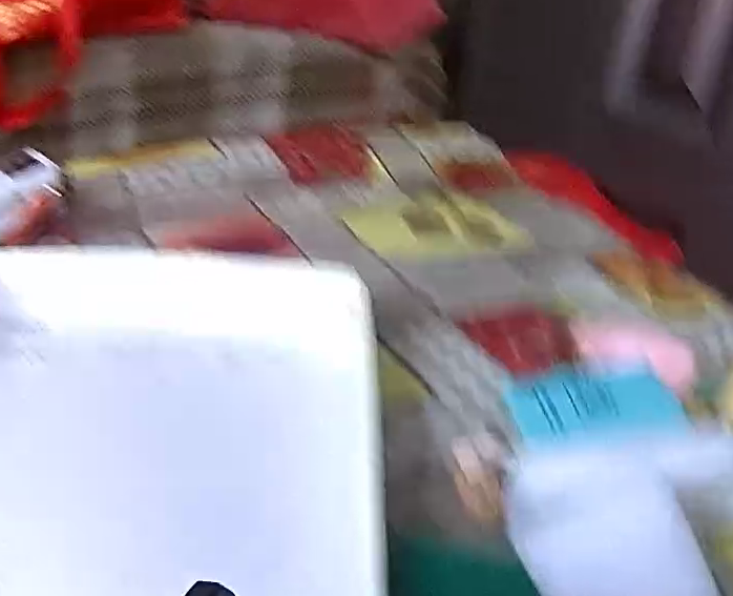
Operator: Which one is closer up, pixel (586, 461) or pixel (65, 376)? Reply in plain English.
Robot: Between pixel (586, 461) and pixel (65, 376), the one closer to the camera is pixel (586, 461).
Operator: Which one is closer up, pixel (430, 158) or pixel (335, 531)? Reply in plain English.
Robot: Between pixel (430, 158) and pixel (335, 531), the one closer to the camera is pixel (335, 531).
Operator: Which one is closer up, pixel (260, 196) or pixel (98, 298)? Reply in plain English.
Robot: Between pixel (260, 196) and pixel (98, 298), the one closer to the camera is pixel (98, 298).
